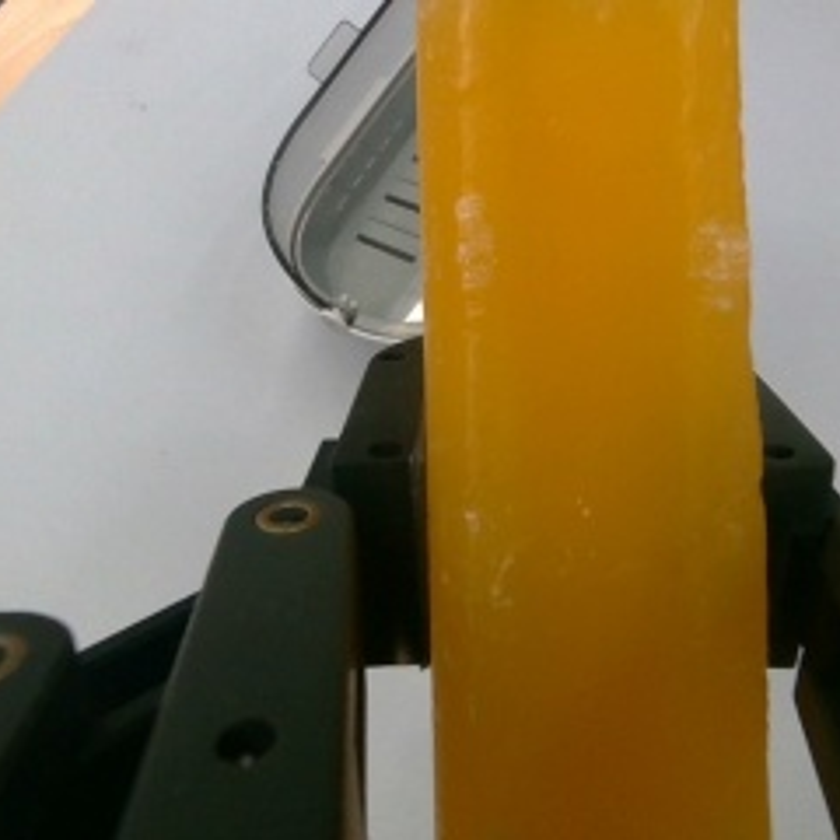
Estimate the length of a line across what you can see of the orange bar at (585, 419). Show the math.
Physical size: about 3.4 cm
Endpoints: (425, 423), (757, 416)
Apparent size = sqrt((757 - 425)^2 + (423 - 416)^2) = 332 px
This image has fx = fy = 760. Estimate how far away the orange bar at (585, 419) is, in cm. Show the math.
Distance = focal length * physical size / apparent size = 760 * 3.4 / 332 = 7.8 cm
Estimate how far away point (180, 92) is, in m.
0.30
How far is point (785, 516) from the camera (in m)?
0.08
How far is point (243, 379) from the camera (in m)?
0.27
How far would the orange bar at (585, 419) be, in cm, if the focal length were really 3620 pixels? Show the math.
Distance = focal length * physical size / apparent size = 3620 * 3.4 / 332 = 37.1 cm
